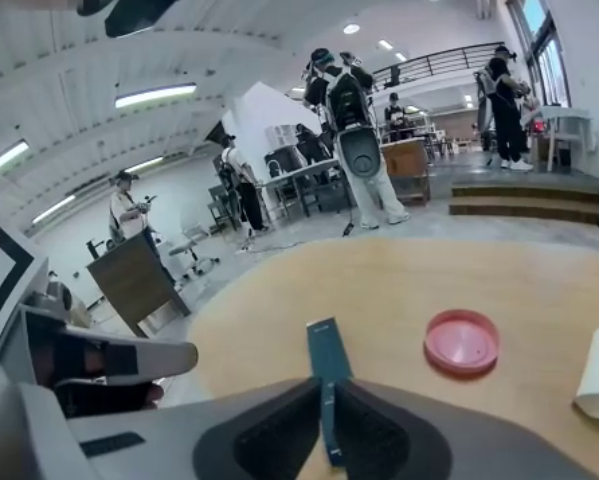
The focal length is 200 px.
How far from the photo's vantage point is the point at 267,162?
411.0 centimetres

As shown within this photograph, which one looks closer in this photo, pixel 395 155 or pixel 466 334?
pixel 466 334

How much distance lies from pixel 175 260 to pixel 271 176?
7.893 ft

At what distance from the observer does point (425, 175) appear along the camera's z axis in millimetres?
2120

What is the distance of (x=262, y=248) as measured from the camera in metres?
2.599

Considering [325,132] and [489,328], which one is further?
[325,132]

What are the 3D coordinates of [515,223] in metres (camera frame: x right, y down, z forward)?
(1.674, -0.224, 1.117)

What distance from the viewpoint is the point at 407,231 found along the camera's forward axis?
5.264 feet

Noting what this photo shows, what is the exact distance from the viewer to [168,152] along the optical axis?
5.019 metres

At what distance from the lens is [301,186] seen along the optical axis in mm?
3749

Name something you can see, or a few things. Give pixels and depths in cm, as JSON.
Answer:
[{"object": "pink lid", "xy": [462, 339], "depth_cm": 16.3}, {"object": "box", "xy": [325, 346], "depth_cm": 21.6}]

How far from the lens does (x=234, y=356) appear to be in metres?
0.282

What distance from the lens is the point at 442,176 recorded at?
2.085 m

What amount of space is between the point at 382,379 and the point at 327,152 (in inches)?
159.00

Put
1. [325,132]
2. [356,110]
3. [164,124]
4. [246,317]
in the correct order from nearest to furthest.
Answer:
[246,317] < [356,110] < [325,132] < [164,124]

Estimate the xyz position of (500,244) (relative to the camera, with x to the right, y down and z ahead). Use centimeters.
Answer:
(38.7, -1.2, 29.0)

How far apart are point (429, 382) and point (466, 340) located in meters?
0.067

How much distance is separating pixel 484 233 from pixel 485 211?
43.7cm
